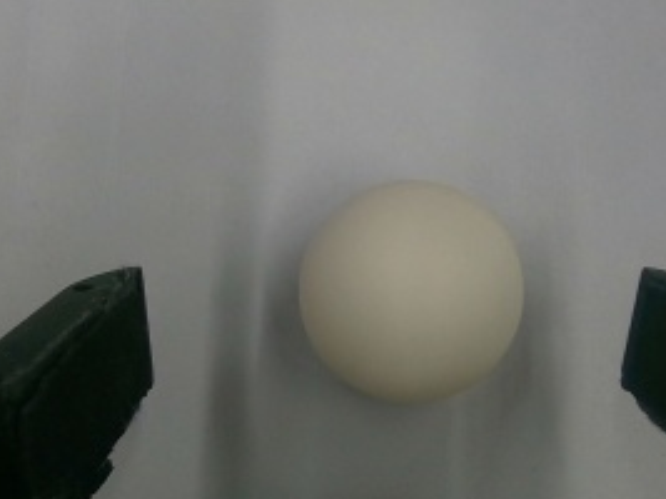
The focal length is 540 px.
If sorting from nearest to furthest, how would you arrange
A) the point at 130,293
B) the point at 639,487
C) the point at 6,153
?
1. the point at 130,293
2. the point at 639,487
3. the point at 6,153

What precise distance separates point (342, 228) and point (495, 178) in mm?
52

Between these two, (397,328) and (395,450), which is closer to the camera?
(397,328)

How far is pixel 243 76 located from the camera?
13.5 centimetres

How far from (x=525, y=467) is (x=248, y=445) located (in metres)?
0.06

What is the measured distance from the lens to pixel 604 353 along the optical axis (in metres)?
0.12

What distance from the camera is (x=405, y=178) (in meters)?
0.13

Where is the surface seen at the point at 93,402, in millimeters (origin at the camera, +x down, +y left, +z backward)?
(21, 33, -75)

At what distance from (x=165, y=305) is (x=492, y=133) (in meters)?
0.09

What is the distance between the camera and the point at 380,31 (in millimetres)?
134

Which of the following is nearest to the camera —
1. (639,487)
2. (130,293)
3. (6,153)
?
(130,293)

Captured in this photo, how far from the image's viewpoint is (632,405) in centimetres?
12.0

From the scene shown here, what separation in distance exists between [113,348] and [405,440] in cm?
7.0

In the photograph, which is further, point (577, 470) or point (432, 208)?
point (577, 470)

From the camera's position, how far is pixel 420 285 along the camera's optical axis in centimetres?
8.7

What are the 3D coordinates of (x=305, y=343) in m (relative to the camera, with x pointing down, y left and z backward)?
(0.022, 0.006, -0.126)

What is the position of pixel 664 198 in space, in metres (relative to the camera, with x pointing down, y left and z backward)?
(-0.012, -0.077, -0.124)

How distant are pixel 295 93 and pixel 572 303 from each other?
0.270ft

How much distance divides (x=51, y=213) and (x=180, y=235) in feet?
0.11

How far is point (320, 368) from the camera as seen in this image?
0.12 m

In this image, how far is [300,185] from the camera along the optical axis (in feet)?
0.43

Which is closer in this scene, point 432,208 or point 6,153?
point 432,208

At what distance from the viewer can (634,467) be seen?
0.387ft
